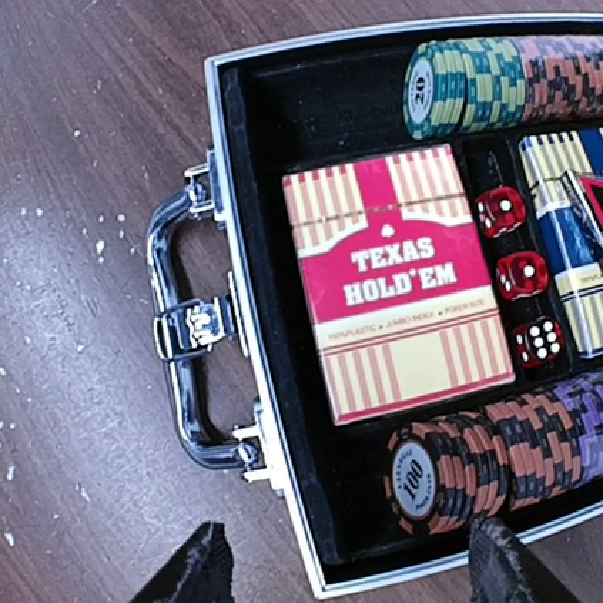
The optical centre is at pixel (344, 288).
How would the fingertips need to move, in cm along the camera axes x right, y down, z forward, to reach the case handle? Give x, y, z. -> [-5.5, -4.1, 7.1]
